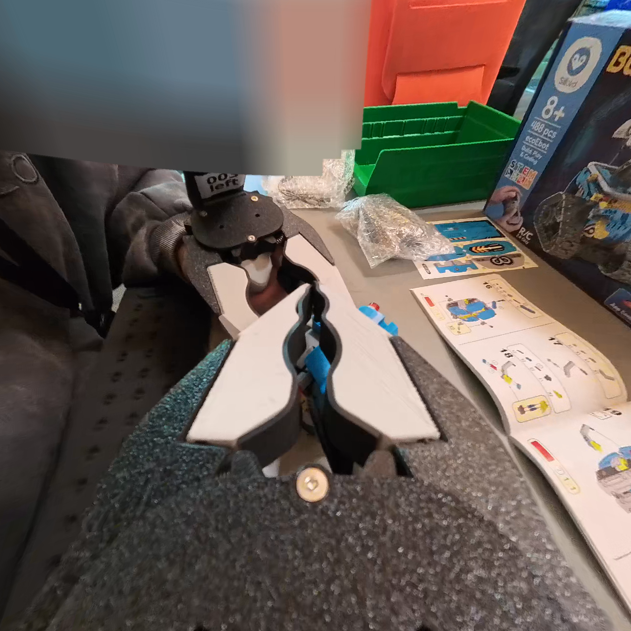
Q: what's the gap in depth from the spot at (252, 435) to the spot at (535, 31)
Use millimetres. Reply in plain English.
A: by 728 mm
Q: Could you estimate how far the spot at (527, 367) is from the camera? Use millimetres. Reply in plain English.
A: 250 mm.
Q: camera to the spot at (114, 516) distance pls
Use millimetres. Reply in plain English.
A: Looks like 50 mm.
Q: I want to know how far the spot at (519, 404) is from the camera. Use millimetres. Reply in plain English.
A: About 230 mm.
Q: is the spot at (101, 443) nearer to camera compared to the spot at (415, 207)
A: yes
Q: Give me the direct distance from the spot at (101, 443) to the spot at (252, 435). Use millimetres. Reply in plain English.
A: Somewhere around 217 mm.
